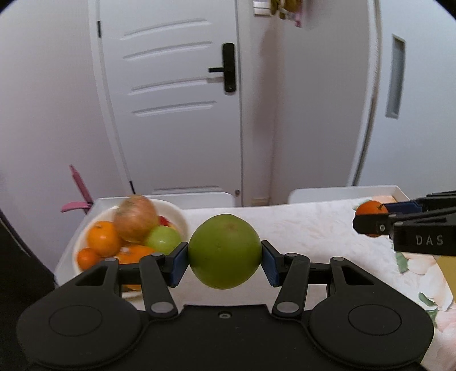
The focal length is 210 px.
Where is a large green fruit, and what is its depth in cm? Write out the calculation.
Pixel: (225, 246)
Edge pixels: (199, 226), (249, 277)
Size in pixels = √((249 − 199)² + (277 − 226)²) = 71 px
True size ≈ 4.4 cm
Depth = focal length × true size / size in pixels = 210 × 4.4 / 71 = 13.0 cm
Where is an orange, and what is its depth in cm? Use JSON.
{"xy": [103, 239], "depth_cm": 27.7}
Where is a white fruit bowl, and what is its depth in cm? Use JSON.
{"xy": [165, 209], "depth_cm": 36.1}
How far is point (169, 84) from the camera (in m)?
1.000
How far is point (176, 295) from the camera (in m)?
0.257
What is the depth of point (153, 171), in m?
1.322
